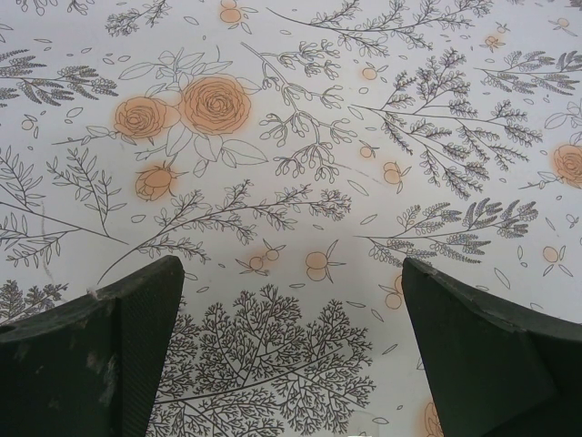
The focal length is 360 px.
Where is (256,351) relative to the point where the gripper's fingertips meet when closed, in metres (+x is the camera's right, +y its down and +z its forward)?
(-0.016, 0.043, 0.017)

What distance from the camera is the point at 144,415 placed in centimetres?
11.3

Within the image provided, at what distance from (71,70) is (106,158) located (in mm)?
59

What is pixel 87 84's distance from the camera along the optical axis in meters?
0.196

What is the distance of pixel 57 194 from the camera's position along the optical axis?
6.94 inches

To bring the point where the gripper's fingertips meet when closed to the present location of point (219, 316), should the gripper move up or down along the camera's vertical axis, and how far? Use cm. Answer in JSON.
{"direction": "down", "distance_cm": 2.7}

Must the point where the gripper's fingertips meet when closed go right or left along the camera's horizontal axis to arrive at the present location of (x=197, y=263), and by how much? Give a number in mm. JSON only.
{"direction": "left", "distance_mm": 45}

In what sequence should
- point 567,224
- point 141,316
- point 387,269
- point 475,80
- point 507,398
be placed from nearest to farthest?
point 507,398, point 141,316, point 387,269, point 567,224, point 475,80

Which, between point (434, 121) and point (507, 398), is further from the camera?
point (434, 121)

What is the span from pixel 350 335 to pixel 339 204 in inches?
2.66

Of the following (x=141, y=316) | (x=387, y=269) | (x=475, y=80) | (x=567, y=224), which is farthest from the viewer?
(x=475, y=80)

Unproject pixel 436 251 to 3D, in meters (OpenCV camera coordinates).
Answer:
(0.081, 0.018, 0.192)

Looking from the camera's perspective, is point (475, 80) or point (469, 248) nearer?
point (469, 248)

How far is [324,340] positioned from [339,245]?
0.048 meters

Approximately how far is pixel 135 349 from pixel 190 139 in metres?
0.120

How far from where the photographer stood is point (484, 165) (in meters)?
0.211

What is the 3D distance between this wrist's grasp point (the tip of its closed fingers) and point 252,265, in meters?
0.034

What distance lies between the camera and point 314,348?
170 millimetres

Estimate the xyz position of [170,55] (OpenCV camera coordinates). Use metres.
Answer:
(-0.069, -0.096, 0.208)

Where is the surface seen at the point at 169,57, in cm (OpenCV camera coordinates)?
(-6.9, -9.4, 20.7)

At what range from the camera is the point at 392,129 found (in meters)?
0.211

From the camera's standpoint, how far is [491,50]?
9.40 inches

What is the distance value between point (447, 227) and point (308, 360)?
0.105m

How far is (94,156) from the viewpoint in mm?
184

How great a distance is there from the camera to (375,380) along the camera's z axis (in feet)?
0.553

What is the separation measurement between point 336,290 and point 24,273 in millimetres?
148
